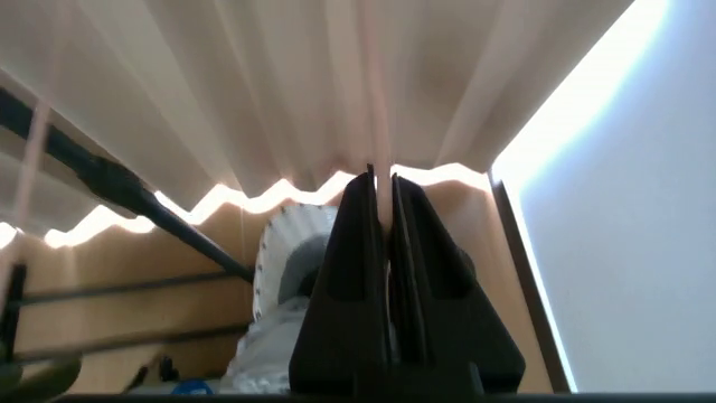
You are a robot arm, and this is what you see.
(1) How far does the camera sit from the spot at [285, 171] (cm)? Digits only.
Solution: 109
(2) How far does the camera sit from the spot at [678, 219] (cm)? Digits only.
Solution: 61
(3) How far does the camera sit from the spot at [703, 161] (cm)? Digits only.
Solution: 55
